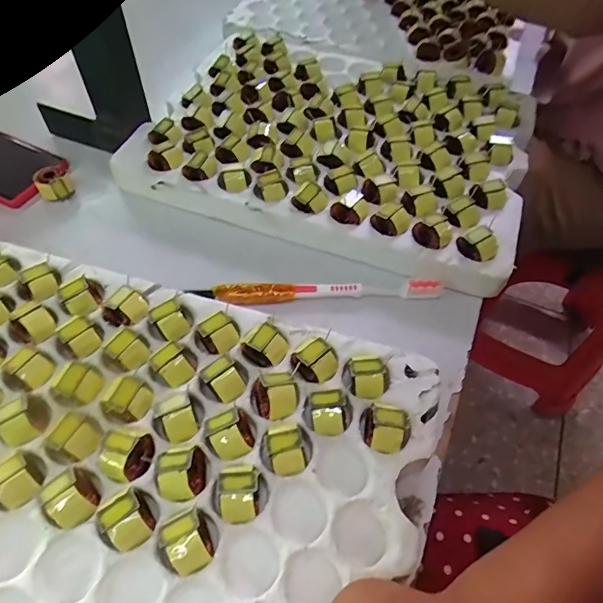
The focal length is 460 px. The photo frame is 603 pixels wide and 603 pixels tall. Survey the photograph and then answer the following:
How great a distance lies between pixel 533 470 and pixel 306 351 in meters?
0.920

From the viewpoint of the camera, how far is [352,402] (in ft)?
1.038

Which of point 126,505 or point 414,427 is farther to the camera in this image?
point 414,427

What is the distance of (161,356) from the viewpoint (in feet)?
1.038

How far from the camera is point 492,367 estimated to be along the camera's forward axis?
106.0 cm

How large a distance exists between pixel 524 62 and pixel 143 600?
0.748m

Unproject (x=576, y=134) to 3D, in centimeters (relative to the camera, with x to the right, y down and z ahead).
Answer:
(37.5, -22.7, 62.8)

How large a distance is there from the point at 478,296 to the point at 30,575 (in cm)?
37.0

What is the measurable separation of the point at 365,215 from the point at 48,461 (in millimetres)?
305

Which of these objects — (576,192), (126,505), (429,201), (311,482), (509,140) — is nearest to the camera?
(126,505)

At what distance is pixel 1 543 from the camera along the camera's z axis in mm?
267

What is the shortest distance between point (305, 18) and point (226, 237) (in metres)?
0.389

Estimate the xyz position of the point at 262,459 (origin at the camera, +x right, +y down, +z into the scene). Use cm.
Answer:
(-2.5, 9.9, 29.1)

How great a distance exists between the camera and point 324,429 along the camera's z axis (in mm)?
301

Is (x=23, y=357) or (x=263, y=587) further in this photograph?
(x=23, y=357)

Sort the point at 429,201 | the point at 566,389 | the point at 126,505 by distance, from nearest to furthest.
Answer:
the point at 126,505, the point at 429,201, the point at 566,389

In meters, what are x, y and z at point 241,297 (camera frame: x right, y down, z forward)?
(-0.050, -0.003, 0.387)

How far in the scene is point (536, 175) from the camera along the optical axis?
0.656m

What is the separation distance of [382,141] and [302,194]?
0.116m

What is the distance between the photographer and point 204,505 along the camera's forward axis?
0.900 ft

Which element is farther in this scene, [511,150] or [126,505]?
[511,150]

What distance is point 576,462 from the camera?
1.042 metres

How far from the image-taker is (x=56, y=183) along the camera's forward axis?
1.452 feet
